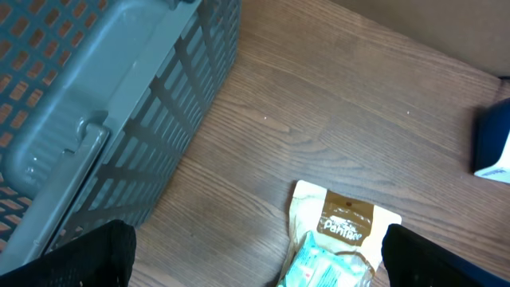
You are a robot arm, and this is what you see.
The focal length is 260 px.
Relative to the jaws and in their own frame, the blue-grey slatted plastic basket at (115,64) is twenty-three centimetres left, zero centimetres up and thirty-seven centimetres forward.
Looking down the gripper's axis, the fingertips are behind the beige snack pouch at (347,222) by twenty centimetres.
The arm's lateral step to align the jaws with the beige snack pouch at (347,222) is thirteen centimetres right.
